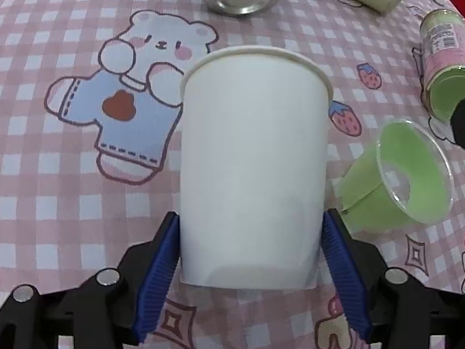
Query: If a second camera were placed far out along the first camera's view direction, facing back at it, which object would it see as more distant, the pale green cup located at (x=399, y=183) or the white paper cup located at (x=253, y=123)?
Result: The white paper cup.
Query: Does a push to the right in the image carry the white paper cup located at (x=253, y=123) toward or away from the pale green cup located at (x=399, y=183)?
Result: Toward.
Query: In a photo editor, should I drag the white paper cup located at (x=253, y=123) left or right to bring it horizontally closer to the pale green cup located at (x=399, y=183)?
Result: Right.
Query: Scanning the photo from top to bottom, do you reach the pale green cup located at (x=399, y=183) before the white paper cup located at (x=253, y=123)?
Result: No.
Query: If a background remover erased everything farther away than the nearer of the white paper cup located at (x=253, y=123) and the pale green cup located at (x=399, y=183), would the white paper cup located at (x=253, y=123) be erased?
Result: No.
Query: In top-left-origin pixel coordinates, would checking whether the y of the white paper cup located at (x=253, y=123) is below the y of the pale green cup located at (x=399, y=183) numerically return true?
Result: Yes.
